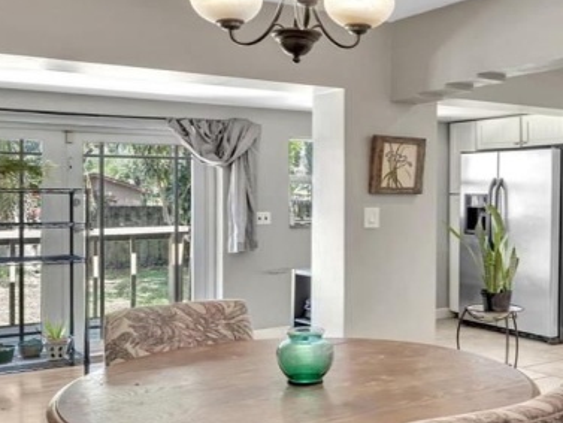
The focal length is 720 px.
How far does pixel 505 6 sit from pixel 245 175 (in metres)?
3.36

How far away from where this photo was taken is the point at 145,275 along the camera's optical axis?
6174 mm

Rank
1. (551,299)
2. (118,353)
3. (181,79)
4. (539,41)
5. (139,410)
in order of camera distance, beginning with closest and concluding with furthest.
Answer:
(139,410), (118,353), (539,41), (181,79), (551,299)

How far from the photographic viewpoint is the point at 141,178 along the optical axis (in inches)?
240

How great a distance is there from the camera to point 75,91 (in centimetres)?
556

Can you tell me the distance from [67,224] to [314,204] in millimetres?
2047

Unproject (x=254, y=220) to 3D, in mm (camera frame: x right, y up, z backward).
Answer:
(-206, -74, -6253)

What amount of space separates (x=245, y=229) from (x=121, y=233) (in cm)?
97

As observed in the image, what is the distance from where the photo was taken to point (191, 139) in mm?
5997

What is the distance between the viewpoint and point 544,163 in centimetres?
542

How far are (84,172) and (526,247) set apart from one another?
11.5 feet

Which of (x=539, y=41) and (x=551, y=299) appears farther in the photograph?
(x=551, y=299)

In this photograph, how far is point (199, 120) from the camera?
6.04 metres

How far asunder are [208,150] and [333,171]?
2.41 m

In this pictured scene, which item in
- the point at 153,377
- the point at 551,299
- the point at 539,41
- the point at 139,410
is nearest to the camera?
the point at 139,410

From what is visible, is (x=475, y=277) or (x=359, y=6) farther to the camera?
(x=475, y=277)

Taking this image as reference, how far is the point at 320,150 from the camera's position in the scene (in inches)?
154

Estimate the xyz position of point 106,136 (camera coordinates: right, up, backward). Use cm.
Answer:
(-132, 58, -591)

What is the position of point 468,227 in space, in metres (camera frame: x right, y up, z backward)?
(1.65, -0.15, -6.21)

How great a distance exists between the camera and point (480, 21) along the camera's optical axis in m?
3.26

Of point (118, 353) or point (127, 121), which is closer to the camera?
point (118, 353)

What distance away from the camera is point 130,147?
604 cm

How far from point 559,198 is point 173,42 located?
3.37m
